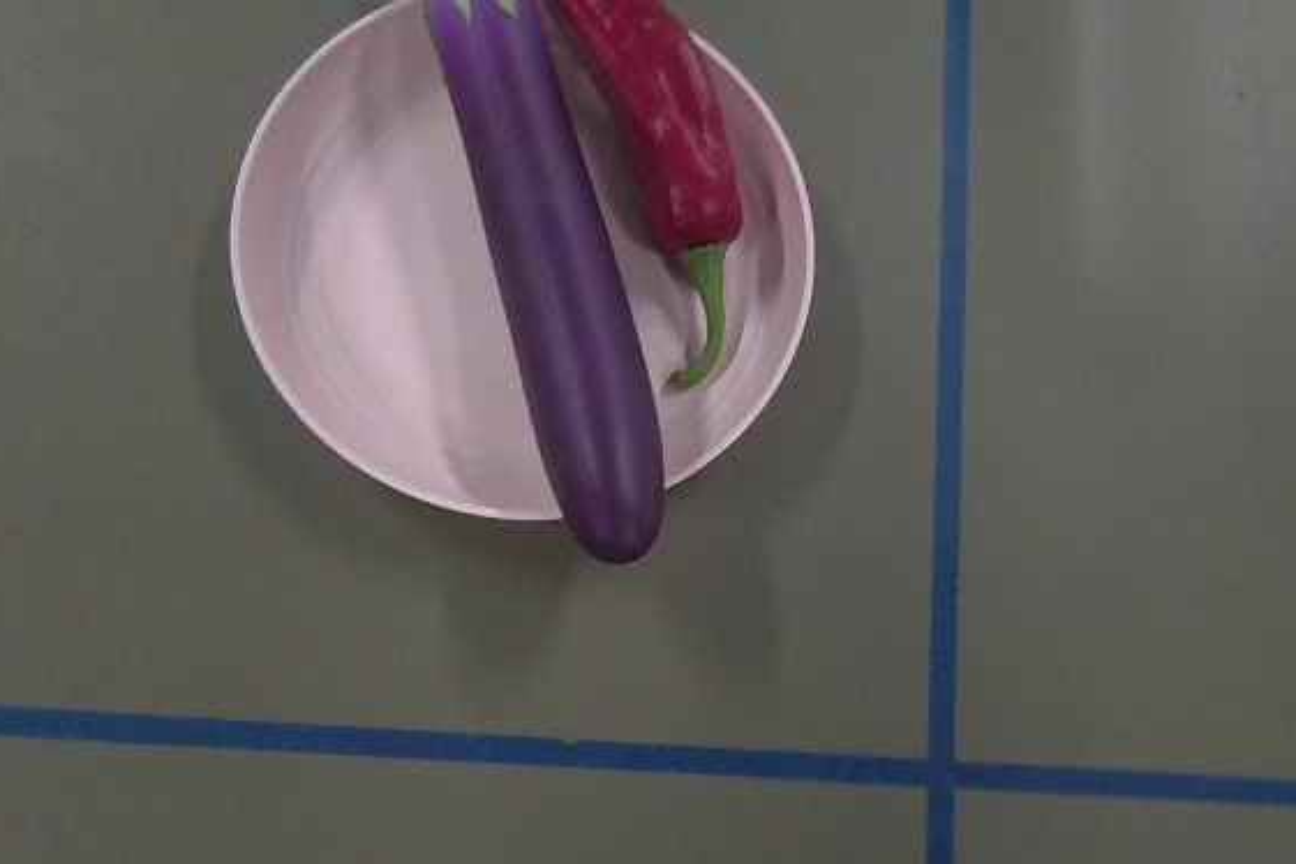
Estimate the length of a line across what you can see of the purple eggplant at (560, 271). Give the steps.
Physical span ≈ 3.9 cm
Opposite edges: (499, 288), (613, 258)
Apparent span = √((613 - 499)² + (288 - 258)²) = 118 px
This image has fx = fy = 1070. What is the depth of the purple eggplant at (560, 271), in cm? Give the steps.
Depth = focal length × physical span / apparent span = 1070 × 3.9 / 118 = 35.4 cm
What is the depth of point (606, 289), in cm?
34.7
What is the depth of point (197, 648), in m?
0.372
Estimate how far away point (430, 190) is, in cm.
39.6
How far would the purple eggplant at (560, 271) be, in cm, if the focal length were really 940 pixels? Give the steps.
Depth = focal length × physical span / apparent span = 940 × 3.9 / 118 = 31.1 cm
